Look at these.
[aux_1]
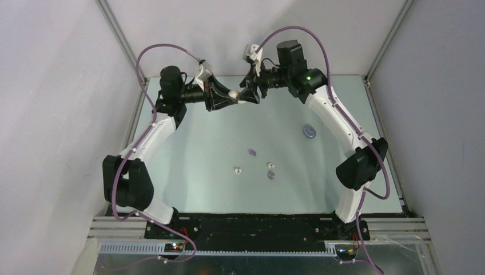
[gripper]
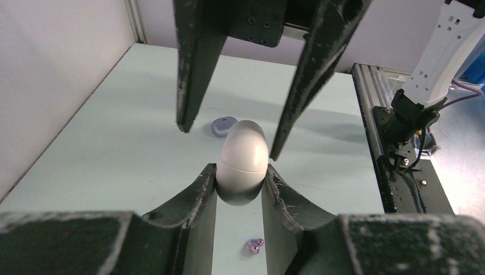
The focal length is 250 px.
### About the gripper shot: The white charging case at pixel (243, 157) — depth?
11.6 centimeters

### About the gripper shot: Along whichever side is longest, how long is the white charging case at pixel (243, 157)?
4.5 centimeters

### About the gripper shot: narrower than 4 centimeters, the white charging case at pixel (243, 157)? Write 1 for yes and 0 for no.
1

